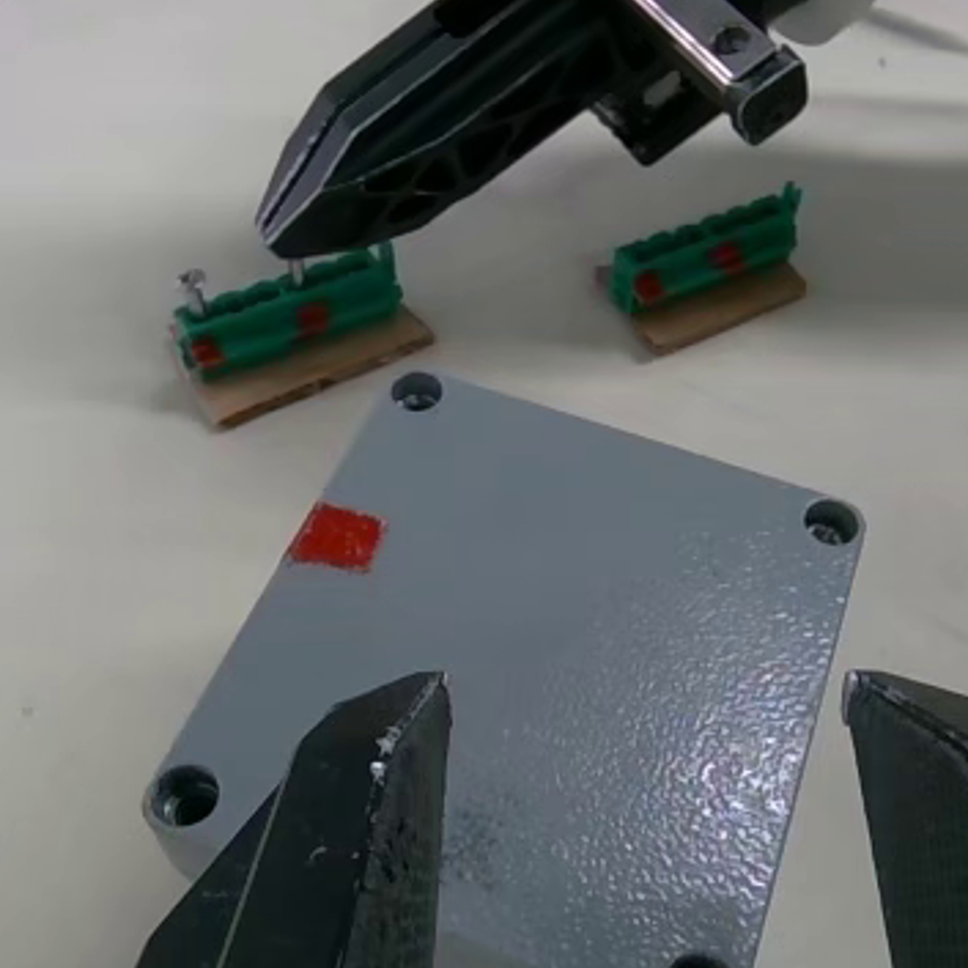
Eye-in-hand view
- distance camera the green screw holder
Round it.
- 9in
- distance camera the lid
Round it.
- 5in
- If you measured the green screw holder with a tape, what would you get along its longest side? Round it.
- 2in
